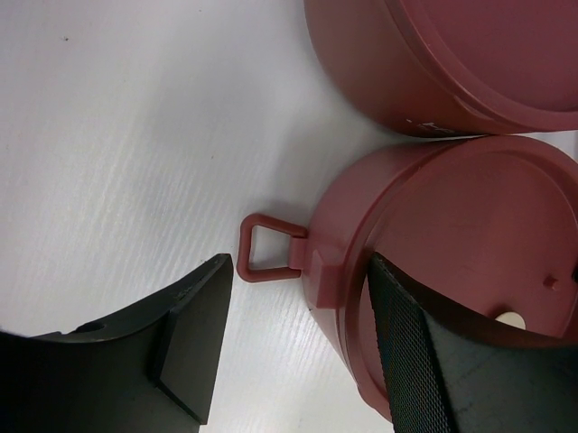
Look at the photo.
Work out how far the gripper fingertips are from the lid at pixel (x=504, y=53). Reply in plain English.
roughly 11.0 cm
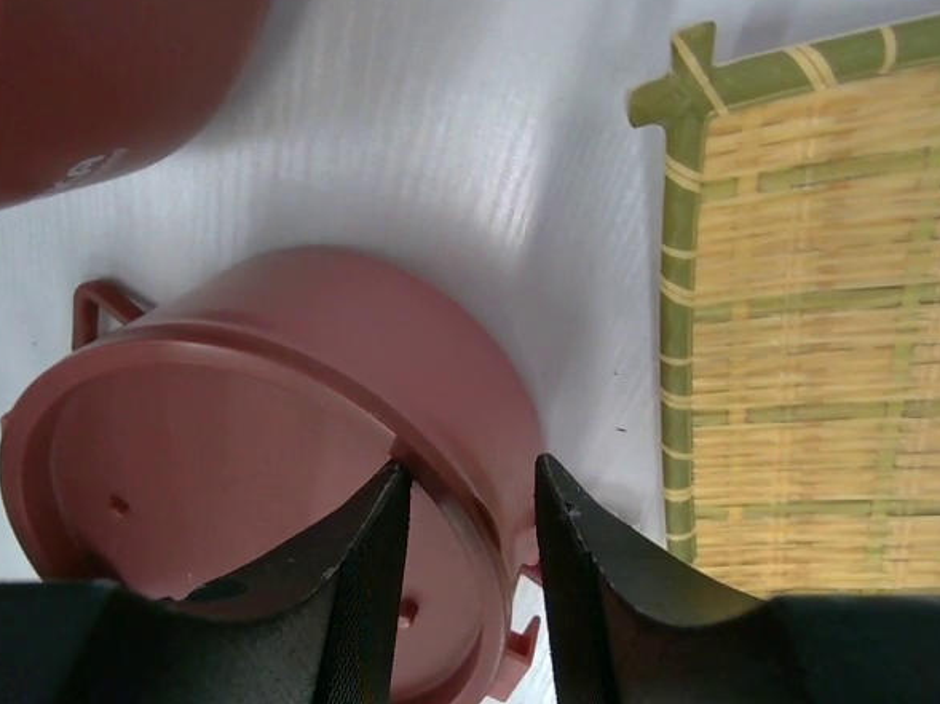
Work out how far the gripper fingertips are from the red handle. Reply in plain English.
roughly 15.9 cm
